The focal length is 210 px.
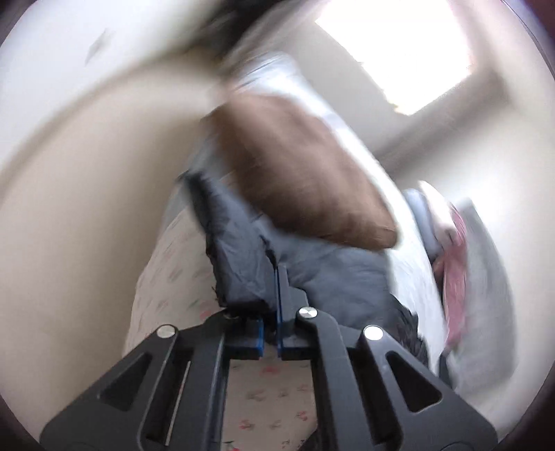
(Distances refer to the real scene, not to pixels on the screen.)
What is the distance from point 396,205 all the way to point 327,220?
967 millimetres

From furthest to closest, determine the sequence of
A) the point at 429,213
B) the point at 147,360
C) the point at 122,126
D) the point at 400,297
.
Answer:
the point at 429,213
the point at 122,126
the point at 400,297
the point at 147,360

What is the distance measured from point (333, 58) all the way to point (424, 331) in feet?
6.573

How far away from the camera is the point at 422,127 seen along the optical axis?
1778mm

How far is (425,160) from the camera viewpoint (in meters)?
1.922

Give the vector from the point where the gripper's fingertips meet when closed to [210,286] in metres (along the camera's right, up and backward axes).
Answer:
(-0.042, -0.011, -0.012)

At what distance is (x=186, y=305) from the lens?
13.5 cm

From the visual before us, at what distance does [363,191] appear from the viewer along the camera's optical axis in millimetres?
413

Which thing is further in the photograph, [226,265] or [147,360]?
[226,265]

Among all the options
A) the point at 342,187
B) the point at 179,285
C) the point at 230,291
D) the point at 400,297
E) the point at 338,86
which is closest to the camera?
the point at 230,291

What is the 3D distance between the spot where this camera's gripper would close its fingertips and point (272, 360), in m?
0.080

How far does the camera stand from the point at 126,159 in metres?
0.604

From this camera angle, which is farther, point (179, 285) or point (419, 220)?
point (419, 220)

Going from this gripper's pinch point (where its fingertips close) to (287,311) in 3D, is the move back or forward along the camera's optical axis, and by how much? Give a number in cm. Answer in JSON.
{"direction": "back", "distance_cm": 4.6}

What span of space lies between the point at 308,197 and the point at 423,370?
0.611 feet

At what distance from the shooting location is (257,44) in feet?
3.526

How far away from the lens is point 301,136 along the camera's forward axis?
28.7cm

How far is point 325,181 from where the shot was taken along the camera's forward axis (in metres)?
0.263

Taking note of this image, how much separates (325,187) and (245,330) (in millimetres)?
211

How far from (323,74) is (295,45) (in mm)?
369

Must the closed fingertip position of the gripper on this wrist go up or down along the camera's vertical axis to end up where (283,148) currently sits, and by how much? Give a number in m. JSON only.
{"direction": "up", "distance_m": 0.113}

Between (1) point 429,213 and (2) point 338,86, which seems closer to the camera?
(1) point 429,213

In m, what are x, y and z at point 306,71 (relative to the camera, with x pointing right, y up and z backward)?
(0.326, 1.301, -1.513)

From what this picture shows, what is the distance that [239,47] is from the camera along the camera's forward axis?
1.081 metres

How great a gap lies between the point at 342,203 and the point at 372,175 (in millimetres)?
679

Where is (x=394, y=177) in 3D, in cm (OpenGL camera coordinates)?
(147.6, 50.9, -217.1)

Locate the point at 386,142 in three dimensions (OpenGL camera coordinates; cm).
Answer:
(129.3, 86.7, -200.1)
